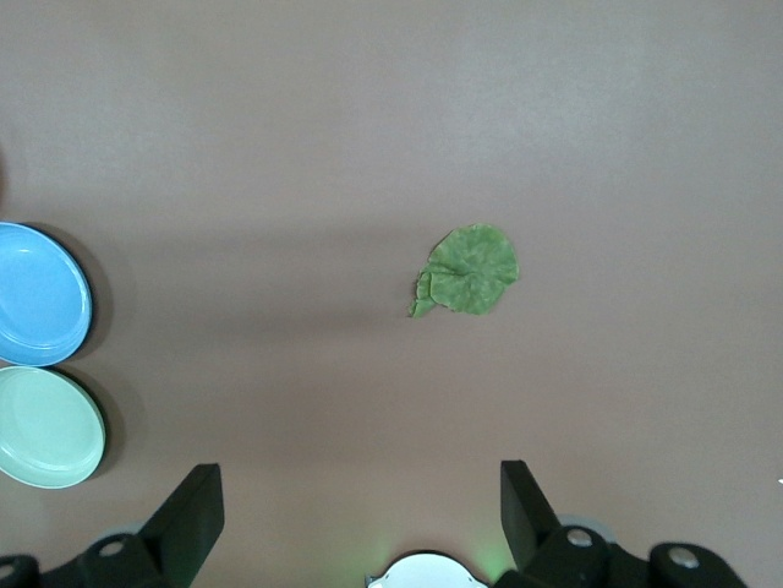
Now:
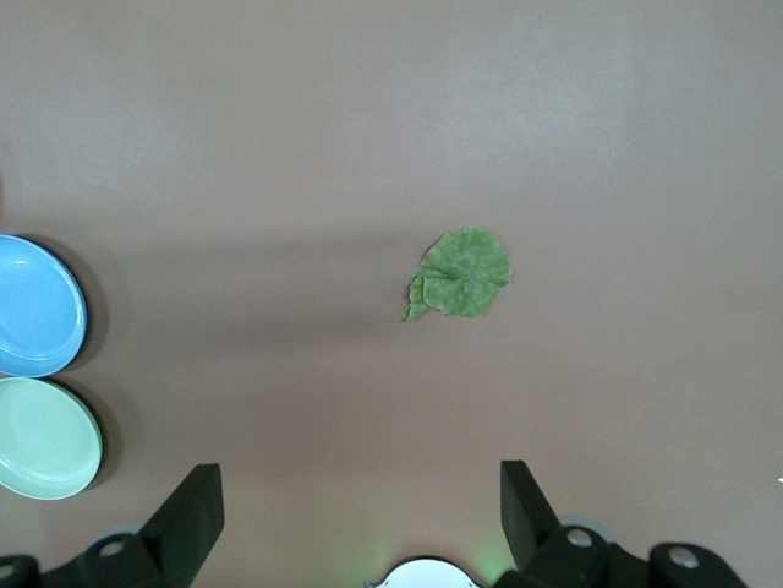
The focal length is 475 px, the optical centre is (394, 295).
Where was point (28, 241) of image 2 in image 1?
[34, 230]
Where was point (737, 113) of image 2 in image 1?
[749, 114]
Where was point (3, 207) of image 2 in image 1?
[8, 195]
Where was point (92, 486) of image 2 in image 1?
[95, 476]
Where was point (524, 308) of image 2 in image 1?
[530, 306]
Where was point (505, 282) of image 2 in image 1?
[512, 279]
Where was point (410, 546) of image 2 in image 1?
[411, 541]
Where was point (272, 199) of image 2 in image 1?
[280, 191]
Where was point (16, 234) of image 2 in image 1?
[21, 222]
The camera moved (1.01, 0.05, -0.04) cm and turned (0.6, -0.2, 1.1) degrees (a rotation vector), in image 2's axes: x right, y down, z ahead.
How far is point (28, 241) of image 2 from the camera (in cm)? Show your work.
Same point in image 1: (34, 230)
Lens distortion: small
Without the rotation = (34, 230) rotated by (-0.6, 0.2, -1.1) degrees = (36, 242)
Disparity in x = 36 - 28 = 8 px, too small to triangulate
Depth ≈ 59.6 cm
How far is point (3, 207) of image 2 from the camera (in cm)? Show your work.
Same point in image 1: (8, 195)
Lens distortion: small
Without the rotation = (8, 195) rotated by (-0.6, 0.2, -1.1) degrees = (10, 208)
Disparity in x = 10 - 3 = 7 px, too small to triangulate
Depth ≈ 61.4 cm
